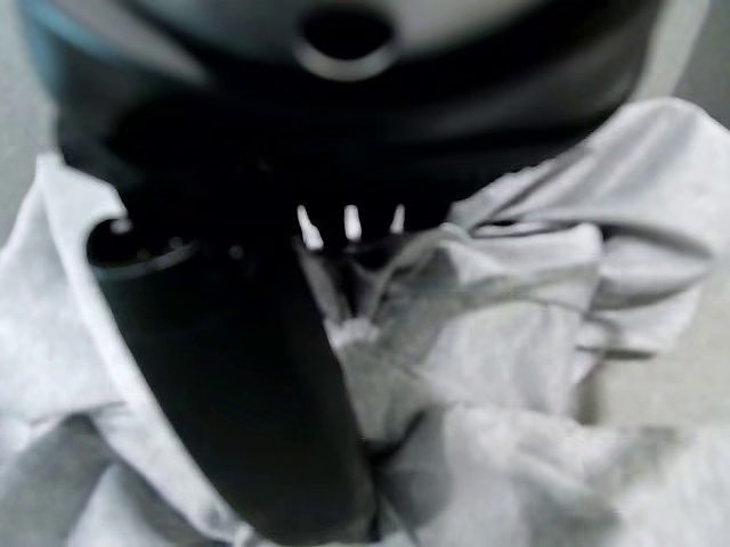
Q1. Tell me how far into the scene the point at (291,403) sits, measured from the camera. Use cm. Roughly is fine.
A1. Around 6 cm.

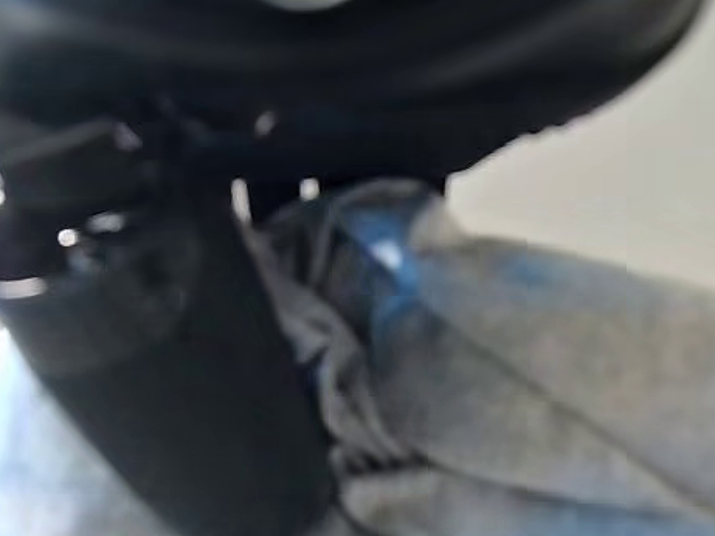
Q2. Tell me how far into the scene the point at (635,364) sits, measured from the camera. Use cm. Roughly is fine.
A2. Around 9 cm.

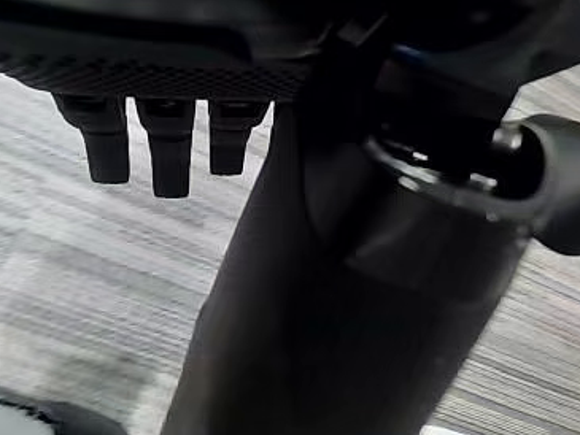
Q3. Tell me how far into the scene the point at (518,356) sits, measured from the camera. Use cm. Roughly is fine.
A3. Around 75 cm.

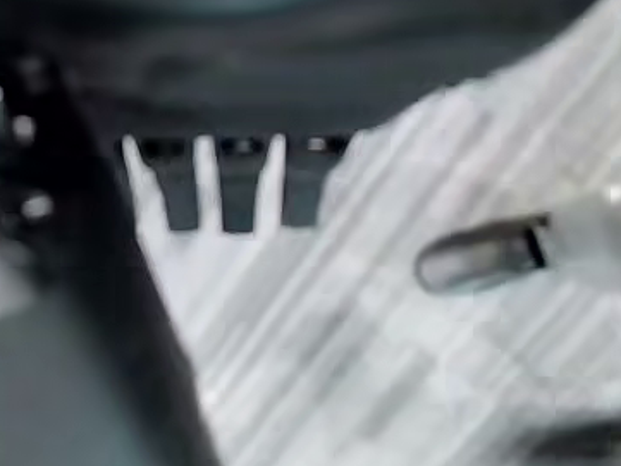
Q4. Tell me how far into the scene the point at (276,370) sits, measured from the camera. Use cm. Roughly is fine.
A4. Around 64 cm.

